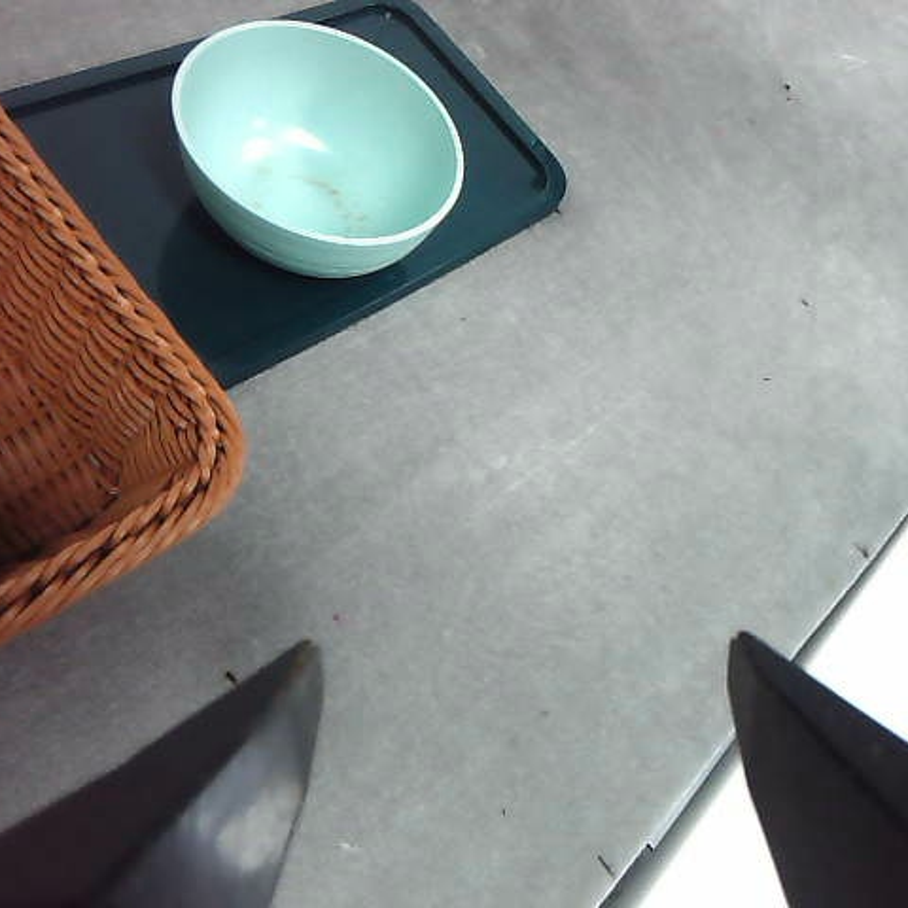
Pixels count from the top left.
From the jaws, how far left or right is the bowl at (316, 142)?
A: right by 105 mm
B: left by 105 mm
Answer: B
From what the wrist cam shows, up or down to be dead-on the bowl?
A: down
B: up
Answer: B
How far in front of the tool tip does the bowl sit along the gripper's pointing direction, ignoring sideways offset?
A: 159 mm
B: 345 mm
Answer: B
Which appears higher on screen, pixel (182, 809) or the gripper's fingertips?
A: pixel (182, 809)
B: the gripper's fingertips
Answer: B
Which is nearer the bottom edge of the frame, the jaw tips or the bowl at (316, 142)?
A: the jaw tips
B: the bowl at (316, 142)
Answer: A
